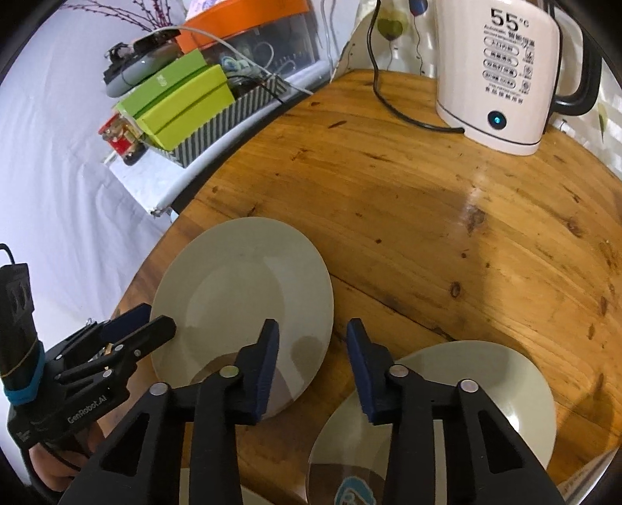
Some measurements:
| the surface at 318,397 distance to camera | 12.6 cm |
| range to the surface at 251,379 | 7.3 cm |
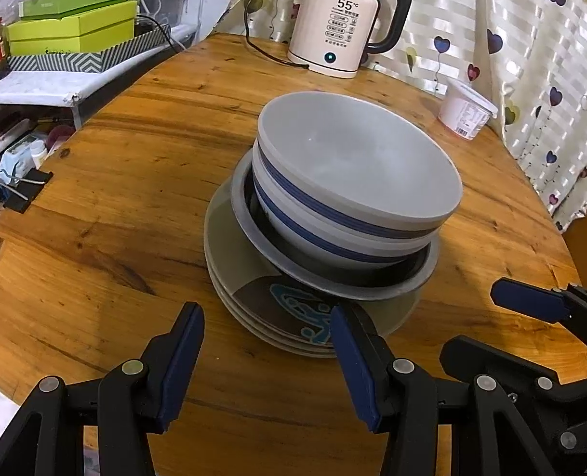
| the surface at 360,362 distance to camera | 8.4 cm |
| range to the surface at 228,317 | 17.2 cm |
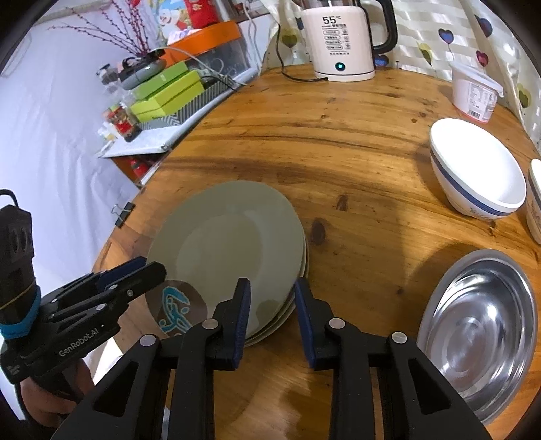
| the surface at 251,70 distance to camera | 57.0 cm |
| range to the surface at 367,157 | 20.6 cm |
